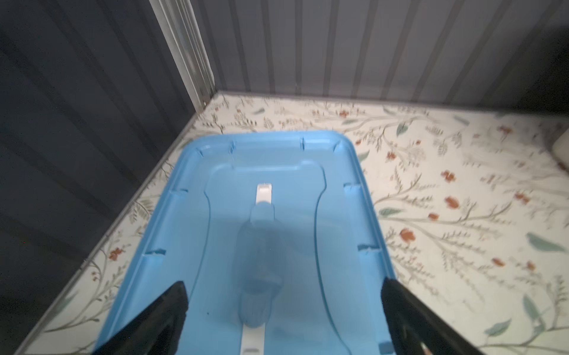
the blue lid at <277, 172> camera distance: 27 cm
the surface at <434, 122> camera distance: 32 cm
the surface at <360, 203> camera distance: 23 cm
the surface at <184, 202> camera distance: 24 cm
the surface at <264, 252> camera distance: 21 cm
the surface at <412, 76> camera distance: 36 cm
